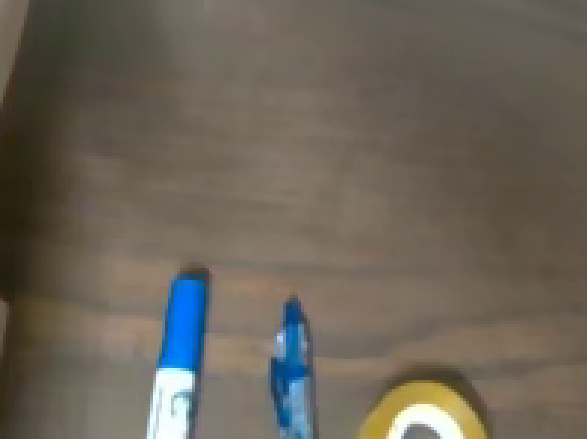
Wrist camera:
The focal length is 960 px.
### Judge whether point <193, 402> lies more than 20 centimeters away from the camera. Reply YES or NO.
YES

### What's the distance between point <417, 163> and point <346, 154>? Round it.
~3 centimeters

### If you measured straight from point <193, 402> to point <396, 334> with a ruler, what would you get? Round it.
~9 centimeters

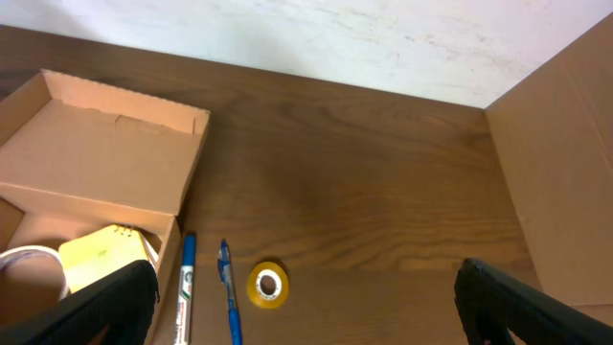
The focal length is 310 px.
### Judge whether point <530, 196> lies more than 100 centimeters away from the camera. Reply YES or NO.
NO

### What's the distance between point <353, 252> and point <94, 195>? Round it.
~35 centimeters

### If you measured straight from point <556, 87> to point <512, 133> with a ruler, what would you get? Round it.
~11 centimeters

